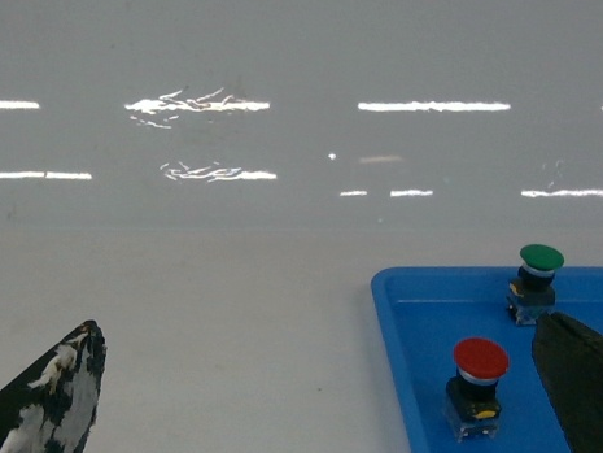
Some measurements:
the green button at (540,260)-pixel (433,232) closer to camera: The green button at (540,260).
